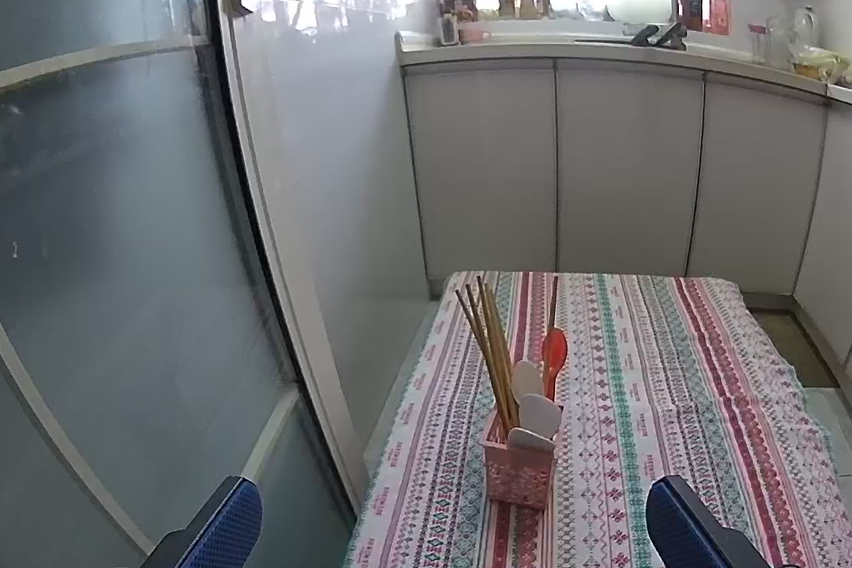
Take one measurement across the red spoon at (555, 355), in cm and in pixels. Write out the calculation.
Physical size ≈ 6.3 cm
Edge pixels: (555, 327), (555, 387)
Size in pixels = 387 - 327 = 60 px
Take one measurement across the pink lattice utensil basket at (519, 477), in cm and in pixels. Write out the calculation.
Physical size ≈ 7.3 cm
Edge pixels: (484, 454), (555, 470)
Size in pixels = sqrt((555 - 484)^2 + (470 - 454)^2) = 73 px
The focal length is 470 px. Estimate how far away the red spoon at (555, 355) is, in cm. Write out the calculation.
Depth = focal length * physical size / size in pixels = 470 * 6.3 / 60 = 49.4 cm
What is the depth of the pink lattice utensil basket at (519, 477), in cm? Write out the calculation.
Depth = focal length * physical size / size in pixels = 470 * 7.3 / 73 = 47.0 cm
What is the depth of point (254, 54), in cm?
33.9
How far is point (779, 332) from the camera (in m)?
1.222
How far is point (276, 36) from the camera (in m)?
0.551
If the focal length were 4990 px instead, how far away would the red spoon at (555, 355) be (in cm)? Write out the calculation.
Depth = focal length * physical size / size in pixels = 4990 * 6.3 / 60 = 524.0 cm
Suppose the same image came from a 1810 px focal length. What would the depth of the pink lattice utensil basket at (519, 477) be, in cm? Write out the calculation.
Depth = focal length * physical size / size in pixels = 1810 * 7.3 / 73 = 181.0 cm
